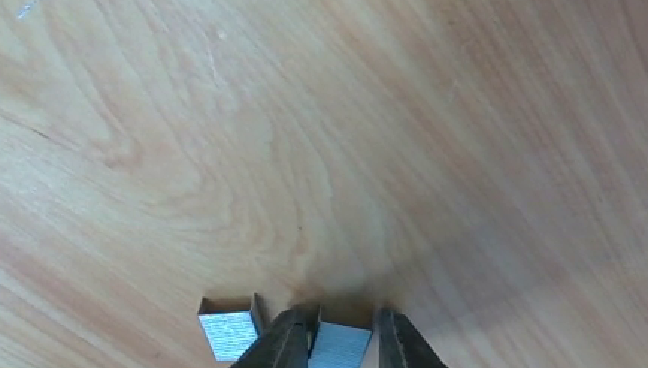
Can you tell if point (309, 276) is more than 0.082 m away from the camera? Yes
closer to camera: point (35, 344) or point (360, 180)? point (360, 180)
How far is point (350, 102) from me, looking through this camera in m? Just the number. 0.115
